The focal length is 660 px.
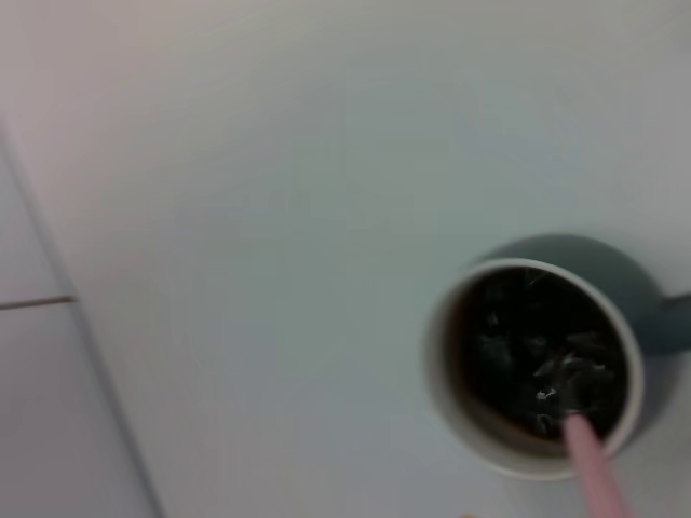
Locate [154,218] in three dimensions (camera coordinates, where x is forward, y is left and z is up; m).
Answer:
(0.461, 0.128, 0.030)

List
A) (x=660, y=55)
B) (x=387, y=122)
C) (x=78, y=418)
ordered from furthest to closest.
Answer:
1. (x=78, y=418)
2. (x=387, y=122)
3. (x=660, y=55)

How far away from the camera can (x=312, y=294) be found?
392mm

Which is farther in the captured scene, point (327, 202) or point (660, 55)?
point (327, 202)

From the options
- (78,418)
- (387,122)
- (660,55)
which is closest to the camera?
(660,55)

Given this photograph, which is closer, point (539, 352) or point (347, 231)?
point (539, 352)

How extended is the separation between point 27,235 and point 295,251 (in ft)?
0.693

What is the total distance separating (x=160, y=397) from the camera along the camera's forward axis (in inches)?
18.47

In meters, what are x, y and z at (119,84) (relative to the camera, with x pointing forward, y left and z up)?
(0.471, 0.155, 0.126)

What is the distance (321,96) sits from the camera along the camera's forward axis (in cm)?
37.9

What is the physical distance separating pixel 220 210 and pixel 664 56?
0.869 feet

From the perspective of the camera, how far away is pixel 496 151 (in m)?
0.325

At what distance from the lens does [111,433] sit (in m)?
0.452

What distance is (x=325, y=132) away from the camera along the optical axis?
379 millimetres

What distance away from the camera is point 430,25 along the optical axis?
13.39 inches

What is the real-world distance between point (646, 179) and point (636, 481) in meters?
0.136

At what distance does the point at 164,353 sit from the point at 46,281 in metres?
0.098

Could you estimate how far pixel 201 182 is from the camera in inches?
17.12

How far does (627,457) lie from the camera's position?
30.1 centimetres

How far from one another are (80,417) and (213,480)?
0.319ft

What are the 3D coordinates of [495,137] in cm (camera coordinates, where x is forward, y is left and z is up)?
(32.5, -7.7, 6.1)

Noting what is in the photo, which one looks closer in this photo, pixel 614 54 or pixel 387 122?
pixel 614 54

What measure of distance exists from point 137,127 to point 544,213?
11.45 inches
